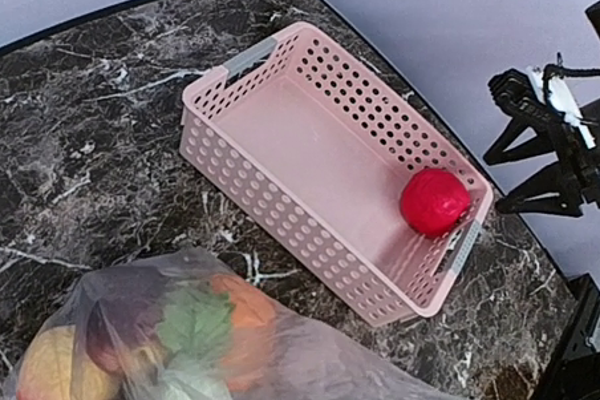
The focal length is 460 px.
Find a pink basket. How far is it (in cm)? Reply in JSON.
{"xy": [303, 137], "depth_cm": 50.8}
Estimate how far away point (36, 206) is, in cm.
37.7
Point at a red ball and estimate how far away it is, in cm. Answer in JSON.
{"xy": [436, 200], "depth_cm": 45.6}
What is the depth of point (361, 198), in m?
0.502
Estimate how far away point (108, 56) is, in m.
0.466
